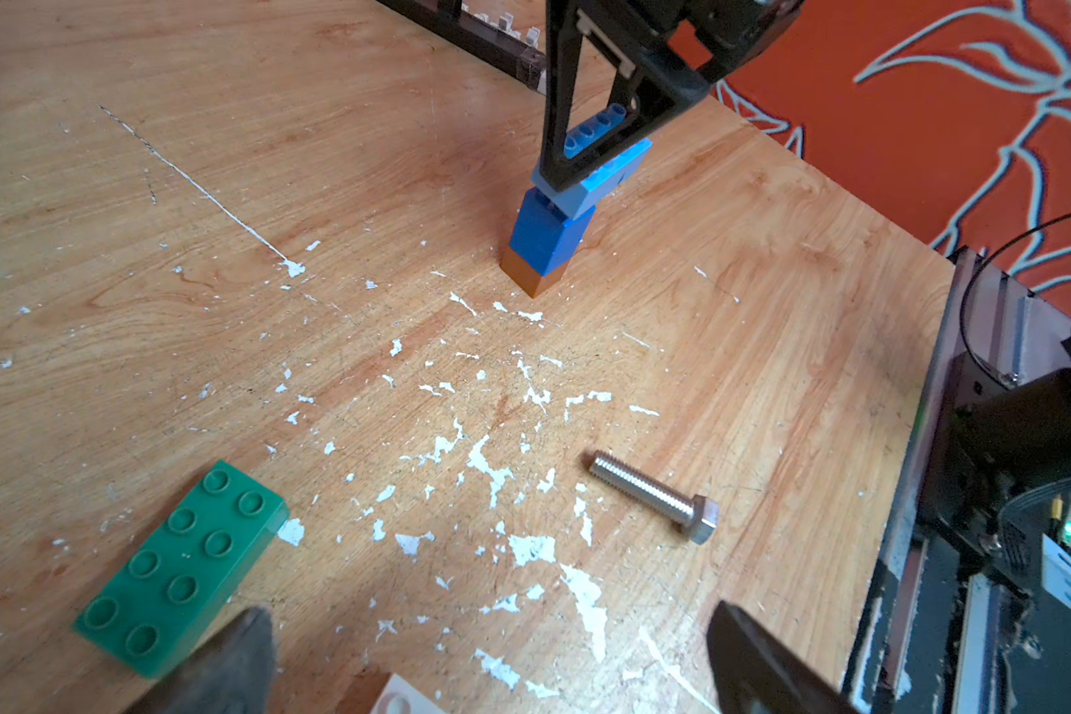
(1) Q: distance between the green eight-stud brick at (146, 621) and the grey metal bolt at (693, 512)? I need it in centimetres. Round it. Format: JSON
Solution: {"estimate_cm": 23}
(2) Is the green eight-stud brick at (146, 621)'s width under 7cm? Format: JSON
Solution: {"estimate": true}
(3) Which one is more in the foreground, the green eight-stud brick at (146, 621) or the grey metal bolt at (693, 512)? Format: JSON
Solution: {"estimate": "green eight-stud brick"}
